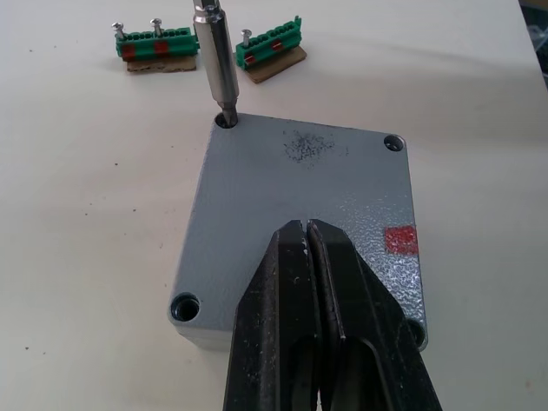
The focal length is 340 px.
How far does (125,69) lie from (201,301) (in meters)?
0.171

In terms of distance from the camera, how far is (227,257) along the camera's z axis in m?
0.098

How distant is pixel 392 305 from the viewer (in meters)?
0.066

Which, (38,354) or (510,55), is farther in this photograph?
(510,55)

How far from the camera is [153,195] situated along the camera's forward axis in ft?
0.548

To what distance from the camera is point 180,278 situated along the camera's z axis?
95 millimetres

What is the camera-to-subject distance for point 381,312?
0.208ft

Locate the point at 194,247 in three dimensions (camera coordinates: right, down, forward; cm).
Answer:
(-2.3, 1.2, 9.9)

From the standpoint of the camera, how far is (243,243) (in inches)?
3.92

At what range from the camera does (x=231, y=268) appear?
0.097m

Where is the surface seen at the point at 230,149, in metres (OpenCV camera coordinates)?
(-0.015, -0.019, 0.115)

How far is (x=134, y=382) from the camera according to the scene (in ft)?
0.423

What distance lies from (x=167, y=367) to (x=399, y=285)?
0.094 metres

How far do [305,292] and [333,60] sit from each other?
199mm

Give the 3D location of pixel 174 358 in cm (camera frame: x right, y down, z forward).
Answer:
(-3.9, 6.0, 13.4)

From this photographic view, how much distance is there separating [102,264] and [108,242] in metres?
0.010

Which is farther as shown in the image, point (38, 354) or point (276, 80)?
point (276, 80)

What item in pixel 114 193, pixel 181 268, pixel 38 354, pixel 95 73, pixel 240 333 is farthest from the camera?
pixel 95 73

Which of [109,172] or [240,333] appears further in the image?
[109,172]

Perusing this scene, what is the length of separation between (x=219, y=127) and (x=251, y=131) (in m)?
0.011

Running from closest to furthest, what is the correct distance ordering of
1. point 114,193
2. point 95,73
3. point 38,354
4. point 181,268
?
1. point 181,268
2. point 38,354
3. point 114,193
4. point 95,73

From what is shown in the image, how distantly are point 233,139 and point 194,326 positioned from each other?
61 millimetres

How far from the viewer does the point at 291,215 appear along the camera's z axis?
0.105 meters
